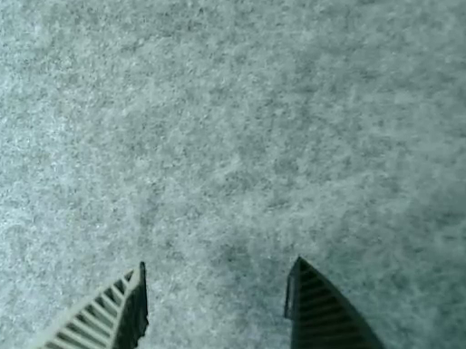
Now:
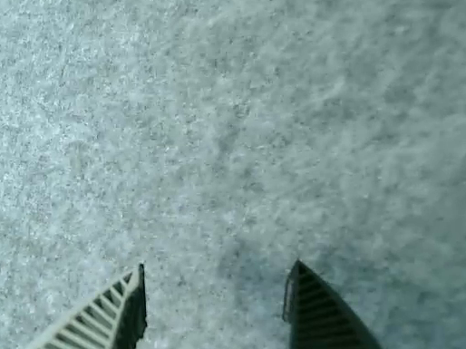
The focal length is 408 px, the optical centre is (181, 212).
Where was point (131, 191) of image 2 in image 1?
[68, 269]
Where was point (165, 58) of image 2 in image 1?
[89, 145]
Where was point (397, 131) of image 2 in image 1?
[287, 198]
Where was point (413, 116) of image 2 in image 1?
[298, 184]
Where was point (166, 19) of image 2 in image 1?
[87, 111]
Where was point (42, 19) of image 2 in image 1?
out of view
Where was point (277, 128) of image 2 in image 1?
[190, 201]
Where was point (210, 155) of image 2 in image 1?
[136, 229]
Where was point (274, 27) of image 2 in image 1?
[178, 114]
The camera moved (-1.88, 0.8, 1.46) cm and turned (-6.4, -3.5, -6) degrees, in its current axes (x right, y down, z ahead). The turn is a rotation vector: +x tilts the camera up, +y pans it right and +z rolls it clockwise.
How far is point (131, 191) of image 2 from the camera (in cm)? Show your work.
In image 1: (68, 269)
Lens distortion: small
Without the rotation = (68, 269) rotated by (6.4, 3.5, 6) degrees = (92, 212)
Disparity in x = 92 - 131 = -39 px
Pixels from centre = 92 - 181 = -89 px
Depth = (focal length · move right - pixels from centre · move ahead) / disparity = (408 · (-1.88) - (-89) · 1.46) / (-39) = (-767.04 - (-129.94)) / (-39) = -637.1 / (-39) = 16.3 cm
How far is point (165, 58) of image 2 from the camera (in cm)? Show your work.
In image 1: (89, 145)
Lens distortion: small
Without the rotation = (89, 145) rotated by (6.4, 3.5, 6) degrees = (123, 90)
Disparity in x = 123 - 165 = -42 px
Pixels from centre = 123 - 181 = -58 px
Depth = (focal length · move right - pixels from centre · move ahead) / disparity = (408 · (-1.88) - (-58) · 1.46) / (-42) = (-767.04 - (-84.68)) / (-42) = -682.36 / (-42) = 16.2 cm
